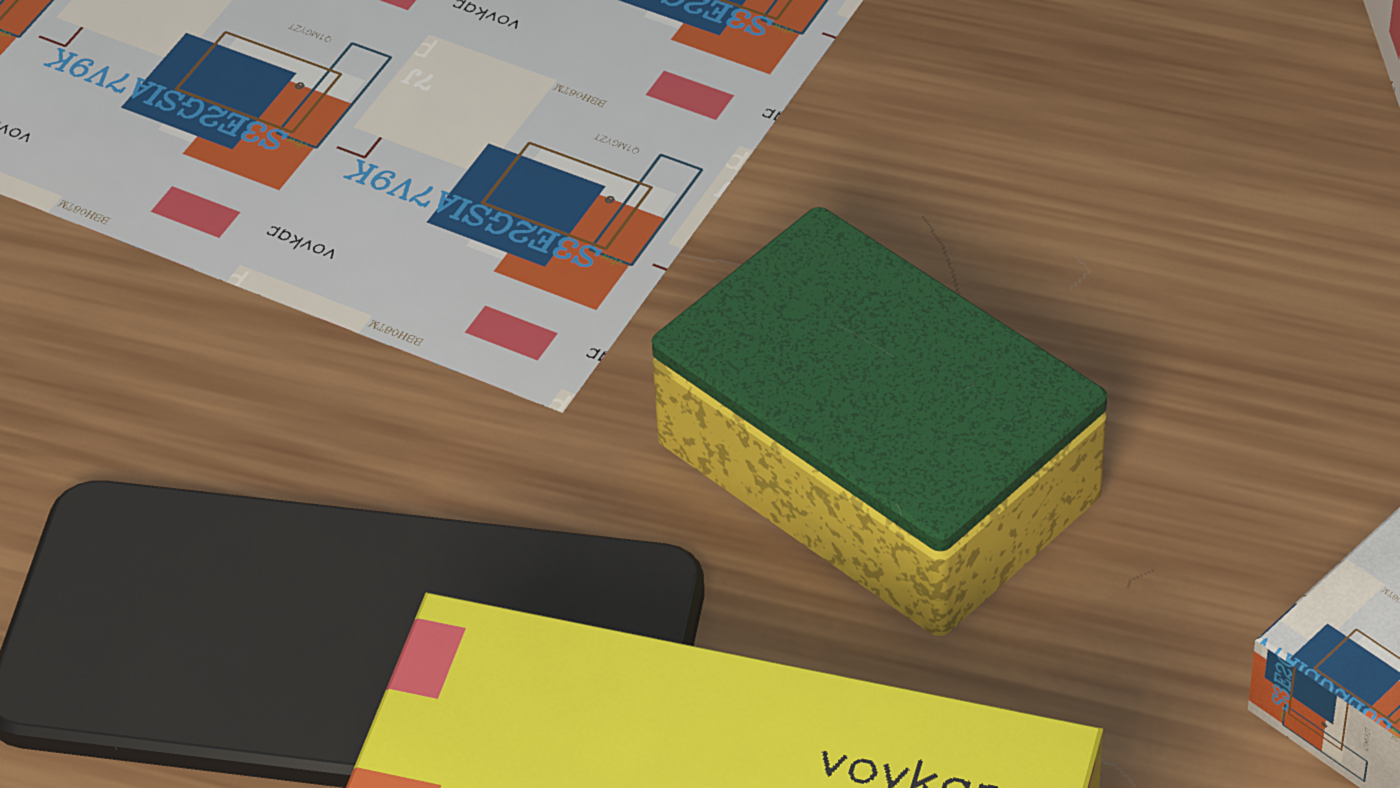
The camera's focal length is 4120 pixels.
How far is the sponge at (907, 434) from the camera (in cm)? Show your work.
Physical size ≈ 9.4 cm
Opposite edges: (706, 293), (1054, 537)
Apparent size = √((1054 - 706)² + (537 - 293)²) = 425 px
Depth = focal length × physical size / apparent size = 4120 × 9.4 / 425 = 91.1 cm
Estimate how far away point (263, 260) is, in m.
0.981
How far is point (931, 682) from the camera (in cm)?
89.1
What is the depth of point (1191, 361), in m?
0.950
